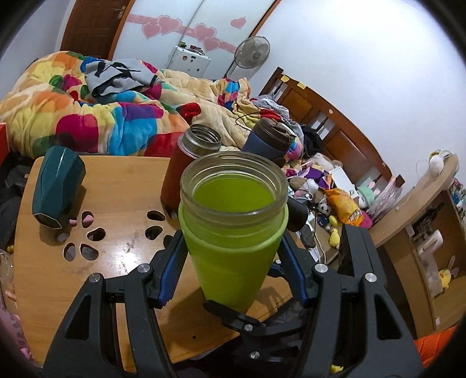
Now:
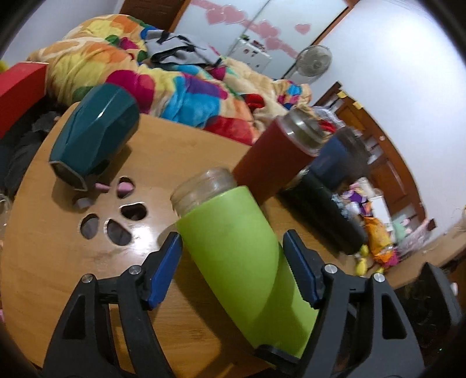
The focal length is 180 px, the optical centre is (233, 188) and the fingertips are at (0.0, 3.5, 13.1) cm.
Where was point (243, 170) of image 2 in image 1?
[166, 185]
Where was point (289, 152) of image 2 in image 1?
[189, 164]
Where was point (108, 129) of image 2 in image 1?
[64, 182]
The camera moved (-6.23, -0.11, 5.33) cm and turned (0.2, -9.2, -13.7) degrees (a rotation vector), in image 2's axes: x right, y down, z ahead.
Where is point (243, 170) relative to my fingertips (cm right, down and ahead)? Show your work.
In image 1: (166, 185)
Lens distortion: too large to triangulate
Estimated depth ≈ 20.5 cm
Right of the camera = (x − centre x) × depth ÷ focal length = (243 − 233) × 20.5 ÷ 180 = 1.1 cm
Down from the camera = (y − centre y) × depth ÷ focal length = (170 − 188) × 20.5 ÷ 180 = -2.0 cm
Offset = (right, down, depth) − fingertips = (1.1, -2.0, 20.5) − (0.0, 3.5, 13.1) = (1.1, -5.5, 7.4) cm
Is that point where the fingertips would close? no
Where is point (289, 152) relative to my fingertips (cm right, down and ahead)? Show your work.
In image 1: (189, 164)
Lens distortion: small
Without the rotation = (189, 164) rotated by (-0.2, 9.2, 13.7) degrees = (225, 159)
Disparity in x = 225 − 289 = -64 px
Pixels from centre = 225 − 233 = -8 px
Depth = (focal length × move right − pixels from centre × move ahead) ÷ disparity = (180 × (-6.23) − (-8) × 5.33) ÷ (-64) = (-1121.4 − (-42.64)) ÷ (-64) = -1078.76 ÷ (-64) = 16.9 cm
Right of the camera ≈ 5.5 cm
Down from the camera ≈ -3.5 cm
Offset = (right, down, depth) − fingertips = (5.5, -3.5, 16.9) − (0.0, 3.5, 13.1) = (5.5, -7.0, 3.8) cm
Is that point where the fingertips would close? no
